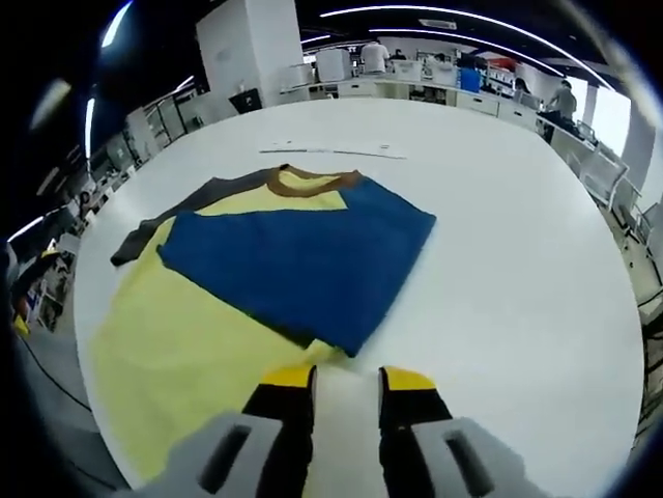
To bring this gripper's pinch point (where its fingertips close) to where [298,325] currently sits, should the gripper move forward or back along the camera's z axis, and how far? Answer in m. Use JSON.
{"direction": "forward", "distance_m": 0.020}

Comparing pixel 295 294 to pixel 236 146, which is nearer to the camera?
pixel 295 294

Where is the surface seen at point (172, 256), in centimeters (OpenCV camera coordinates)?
(-21.0, -0.9, 20.8)

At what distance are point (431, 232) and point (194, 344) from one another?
0.778ft

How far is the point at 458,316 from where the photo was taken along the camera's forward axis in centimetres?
13.9

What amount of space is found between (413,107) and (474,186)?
0.526 meters

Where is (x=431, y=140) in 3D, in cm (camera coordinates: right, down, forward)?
(17.0, -23.7, 34.4)

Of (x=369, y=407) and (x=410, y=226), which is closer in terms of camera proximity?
(x=369, y=407)

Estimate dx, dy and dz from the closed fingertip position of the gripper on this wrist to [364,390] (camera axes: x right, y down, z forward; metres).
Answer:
(0.002, 0.022, -0.010)

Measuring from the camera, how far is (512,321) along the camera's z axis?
12.7 centimetres

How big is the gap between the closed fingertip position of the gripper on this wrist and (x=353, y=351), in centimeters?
0.5

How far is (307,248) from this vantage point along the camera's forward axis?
190 millimetres

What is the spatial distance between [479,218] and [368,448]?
0.232 m

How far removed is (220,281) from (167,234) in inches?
6.00

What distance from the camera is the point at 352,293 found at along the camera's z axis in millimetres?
155

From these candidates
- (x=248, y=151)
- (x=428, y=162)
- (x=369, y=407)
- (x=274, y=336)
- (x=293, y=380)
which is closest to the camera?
(x=293, y=380)

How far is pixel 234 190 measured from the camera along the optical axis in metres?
0.289

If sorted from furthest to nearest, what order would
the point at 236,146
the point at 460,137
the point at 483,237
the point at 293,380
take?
the point at 236,146 > the point at 460,137 > the point at 483,237 > the point at 293,380

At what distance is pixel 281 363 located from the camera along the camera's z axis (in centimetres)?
13.3

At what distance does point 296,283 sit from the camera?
0.168 m

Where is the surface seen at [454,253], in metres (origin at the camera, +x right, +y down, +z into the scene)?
(0.098, -0.009, 0.174)

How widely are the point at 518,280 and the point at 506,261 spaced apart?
22mm

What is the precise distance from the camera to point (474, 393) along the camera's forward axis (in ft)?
0.336

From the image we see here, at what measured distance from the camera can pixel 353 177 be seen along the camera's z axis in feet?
0.837

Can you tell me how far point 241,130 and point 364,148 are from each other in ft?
1.877

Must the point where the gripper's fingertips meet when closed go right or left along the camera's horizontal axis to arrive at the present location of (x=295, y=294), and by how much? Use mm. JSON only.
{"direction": "left", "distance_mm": 47}

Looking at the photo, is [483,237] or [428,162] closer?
[483,237]
